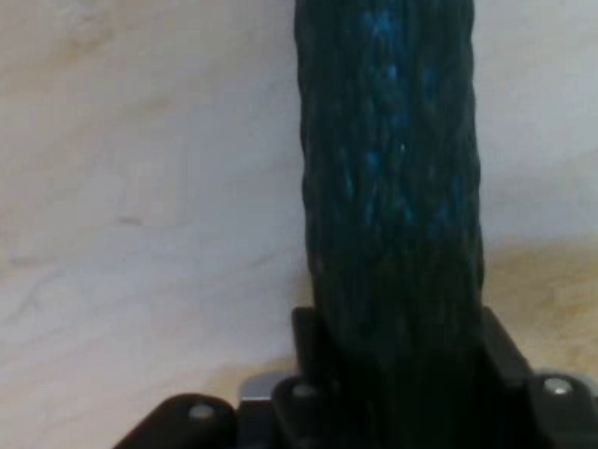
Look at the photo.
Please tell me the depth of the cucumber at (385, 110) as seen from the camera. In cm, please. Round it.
15 cm.

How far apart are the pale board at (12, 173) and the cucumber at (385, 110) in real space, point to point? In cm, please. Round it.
14 cm.

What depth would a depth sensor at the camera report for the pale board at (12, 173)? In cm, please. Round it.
25 cm.

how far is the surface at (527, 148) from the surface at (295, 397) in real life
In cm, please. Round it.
12 cm.

